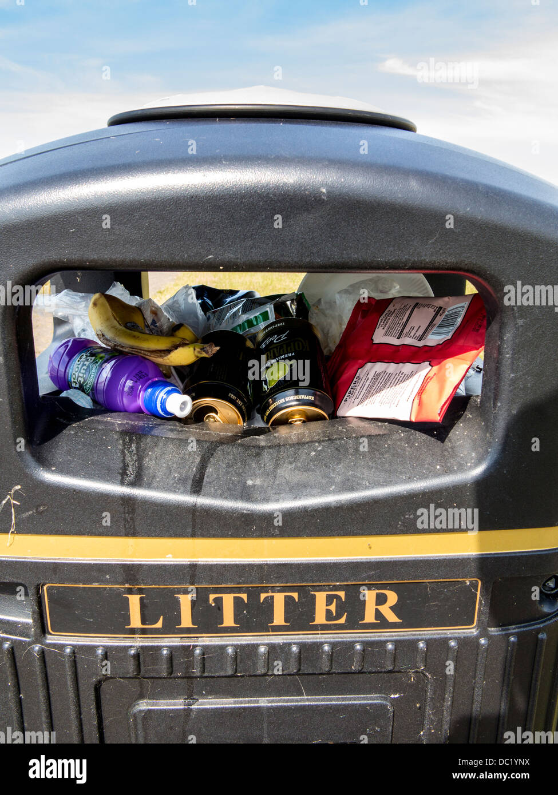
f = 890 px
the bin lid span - 27 centimetres
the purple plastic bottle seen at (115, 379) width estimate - 5 centimetres
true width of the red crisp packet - 13 centimetres
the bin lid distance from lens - 78 centimetres
